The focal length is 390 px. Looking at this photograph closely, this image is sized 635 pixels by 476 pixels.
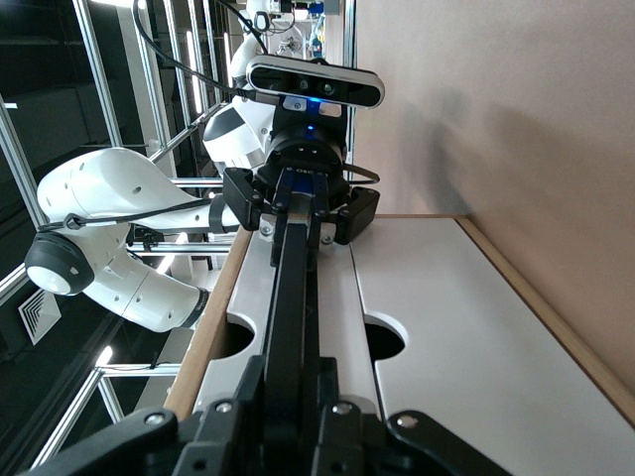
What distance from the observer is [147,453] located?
101 millimetres

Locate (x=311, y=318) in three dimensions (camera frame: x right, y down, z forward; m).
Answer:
(-0.004, 0.039, 0.188)

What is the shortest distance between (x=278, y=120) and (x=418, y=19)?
0.299m

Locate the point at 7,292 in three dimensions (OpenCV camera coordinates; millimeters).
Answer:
(-1034, 174, 1258)

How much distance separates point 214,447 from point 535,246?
0.226m

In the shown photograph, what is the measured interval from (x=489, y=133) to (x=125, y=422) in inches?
12.06

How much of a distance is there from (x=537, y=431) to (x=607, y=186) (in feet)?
0.386

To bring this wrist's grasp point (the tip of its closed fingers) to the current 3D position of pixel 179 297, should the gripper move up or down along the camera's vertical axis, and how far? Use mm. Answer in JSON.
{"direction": "down", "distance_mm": 44}

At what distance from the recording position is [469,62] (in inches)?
13.42

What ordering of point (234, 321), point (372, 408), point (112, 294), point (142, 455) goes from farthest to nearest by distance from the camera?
point (112, 294), point (234, 321), point (372, 408), point (142, 455)

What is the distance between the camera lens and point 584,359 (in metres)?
0.185

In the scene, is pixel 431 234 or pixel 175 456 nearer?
pixel 175 456

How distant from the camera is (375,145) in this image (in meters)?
0.823

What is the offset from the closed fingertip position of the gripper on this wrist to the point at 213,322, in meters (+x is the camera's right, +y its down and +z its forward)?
(-0.048, -0.014, 0.049)

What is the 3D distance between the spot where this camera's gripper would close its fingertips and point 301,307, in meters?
0.030

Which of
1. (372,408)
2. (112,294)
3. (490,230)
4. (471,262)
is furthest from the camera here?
(112,294)

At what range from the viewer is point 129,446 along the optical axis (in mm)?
99

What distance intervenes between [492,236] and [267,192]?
179 mm

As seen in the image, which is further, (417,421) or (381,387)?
(381,387)

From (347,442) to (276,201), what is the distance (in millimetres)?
174

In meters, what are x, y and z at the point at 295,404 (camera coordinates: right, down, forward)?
(-0.009, 0.057, 0.134)

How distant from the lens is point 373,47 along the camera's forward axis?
2.756ft

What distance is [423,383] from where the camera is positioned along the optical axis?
0.582 ft

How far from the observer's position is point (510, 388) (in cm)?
17.4

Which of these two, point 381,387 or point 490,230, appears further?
point 490,230

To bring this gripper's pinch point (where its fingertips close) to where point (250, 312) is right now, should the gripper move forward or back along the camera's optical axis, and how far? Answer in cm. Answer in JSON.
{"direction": "forward", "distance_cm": 5.8}

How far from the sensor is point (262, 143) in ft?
1.436
